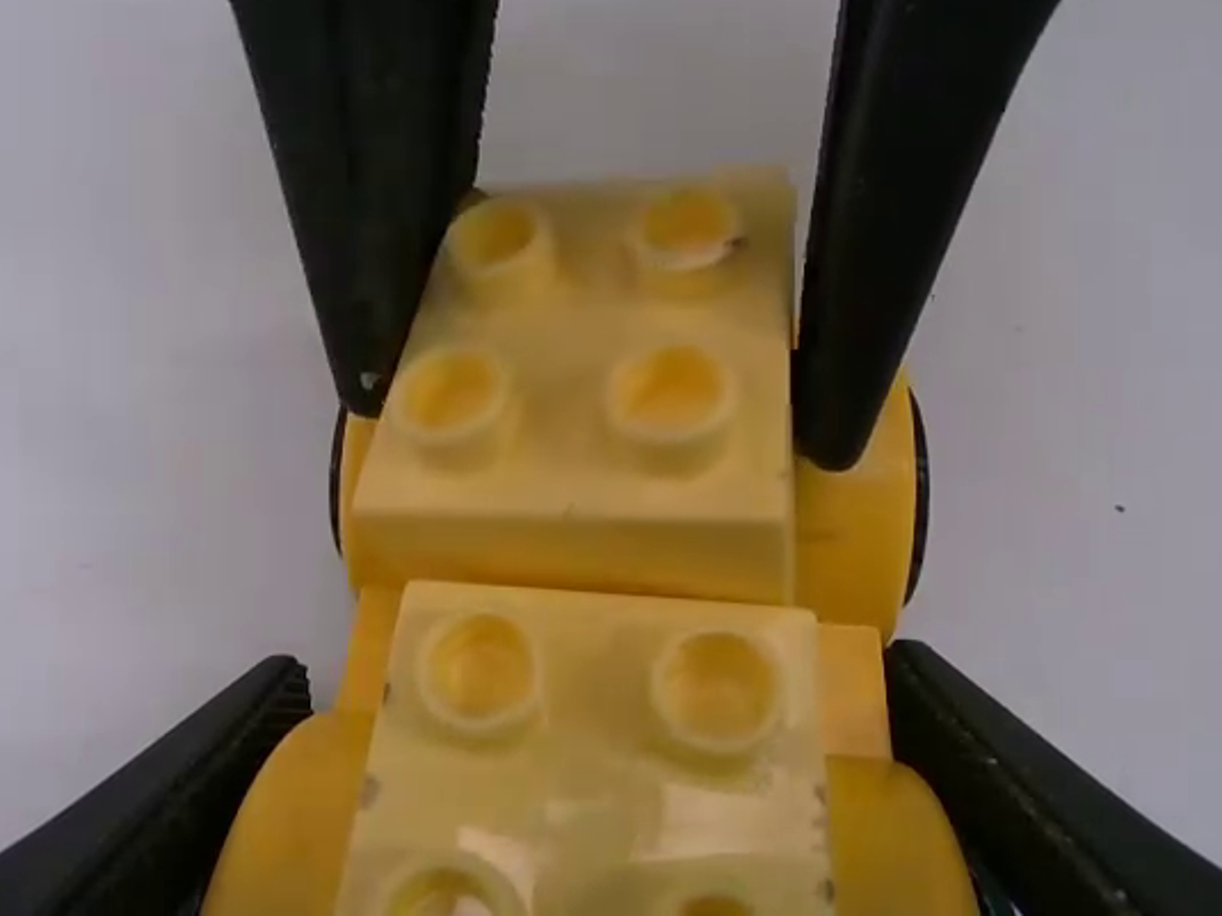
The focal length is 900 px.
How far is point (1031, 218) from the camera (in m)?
0.14
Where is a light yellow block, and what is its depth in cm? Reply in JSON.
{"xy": [583, 754], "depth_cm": 6.1}
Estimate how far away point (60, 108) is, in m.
0.16
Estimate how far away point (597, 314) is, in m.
0.07
